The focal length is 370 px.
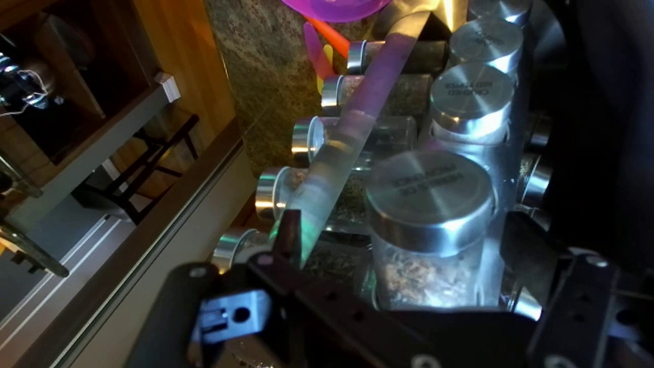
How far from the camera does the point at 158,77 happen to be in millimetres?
2061

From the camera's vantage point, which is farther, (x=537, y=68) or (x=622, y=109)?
(x=537, y=68)

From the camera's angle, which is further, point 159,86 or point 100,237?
point 100,237

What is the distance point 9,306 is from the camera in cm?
253.2

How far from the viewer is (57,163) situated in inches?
65.93

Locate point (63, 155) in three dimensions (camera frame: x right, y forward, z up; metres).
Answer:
(-1.214, 1.707, 0.138)

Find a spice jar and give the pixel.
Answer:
[426, 276]

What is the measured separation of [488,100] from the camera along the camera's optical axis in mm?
196

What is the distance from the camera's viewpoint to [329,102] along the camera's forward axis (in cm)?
30.9

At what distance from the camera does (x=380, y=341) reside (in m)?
0.074

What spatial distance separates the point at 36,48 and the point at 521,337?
207.7cm

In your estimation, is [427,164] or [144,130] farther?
[144,130]

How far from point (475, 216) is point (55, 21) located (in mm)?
2103

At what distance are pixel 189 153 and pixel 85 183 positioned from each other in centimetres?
61.6

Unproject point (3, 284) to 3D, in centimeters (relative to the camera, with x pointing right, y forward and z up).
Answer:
(-213.0, 244.7, -65.0)

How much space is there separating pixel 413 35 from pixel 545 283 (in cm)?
25.6

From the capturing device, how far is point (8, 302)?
8.279 feet

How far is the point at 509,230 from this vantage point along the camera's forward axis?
0.154 meters
